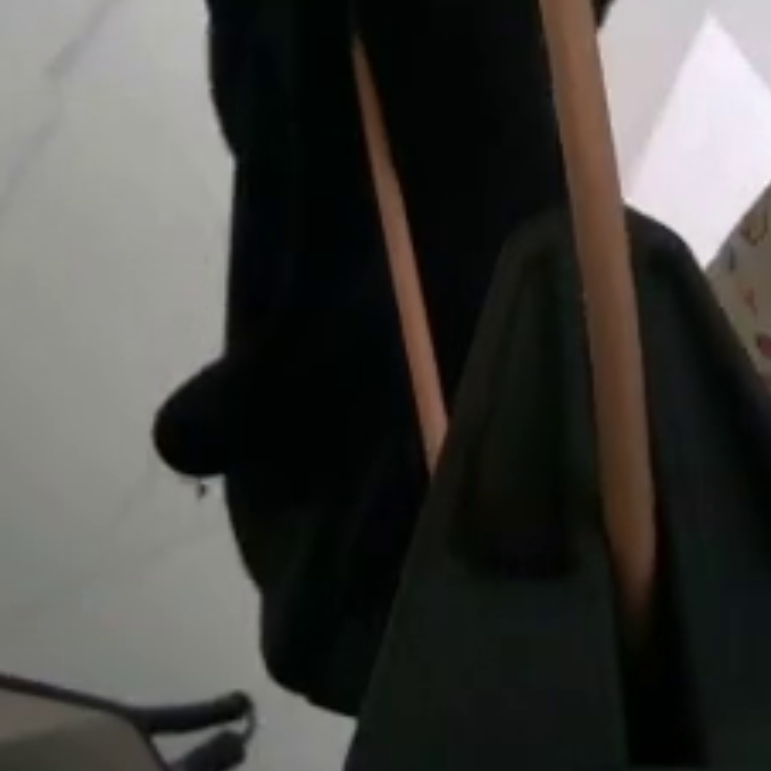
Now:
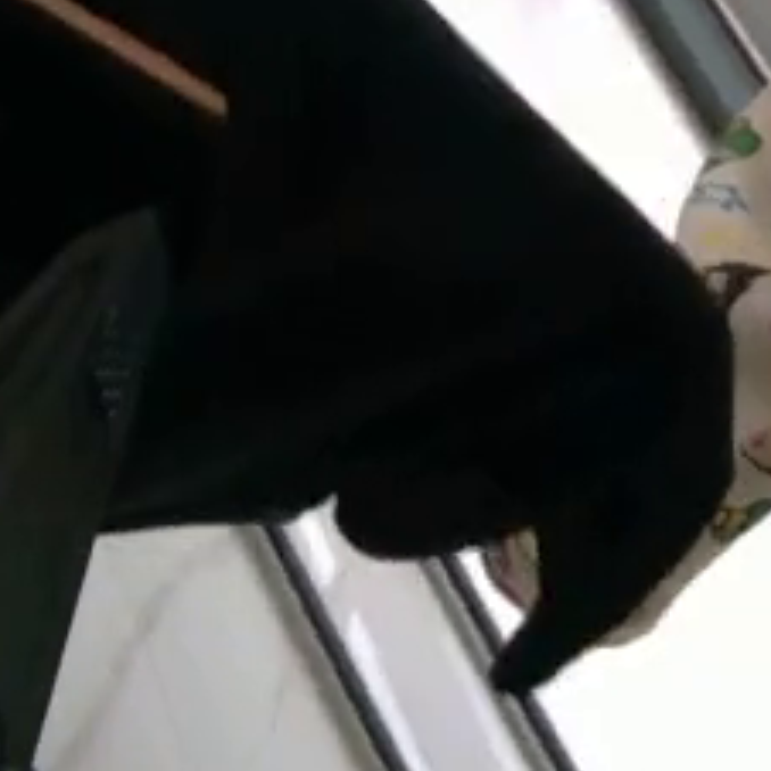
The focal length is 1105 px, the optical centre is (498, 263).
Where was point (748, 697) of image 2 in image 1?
out of view
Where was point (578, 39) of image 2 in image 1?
out of view
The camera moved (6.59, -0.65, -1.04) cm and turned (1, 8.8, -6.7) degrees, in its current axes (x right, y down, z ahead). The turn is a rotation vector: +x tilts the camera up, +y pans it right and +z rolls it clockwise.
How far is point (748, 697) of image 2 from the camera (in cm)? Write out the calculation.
Match in image 1: out of view, so can't triangulate
Depth by eye ≈ 118.7 cm
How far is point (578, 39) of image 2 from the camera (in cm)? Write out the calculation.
Match in image 1: out of view, so can't triangulate
Depth by eye ≈ 154.2 cm
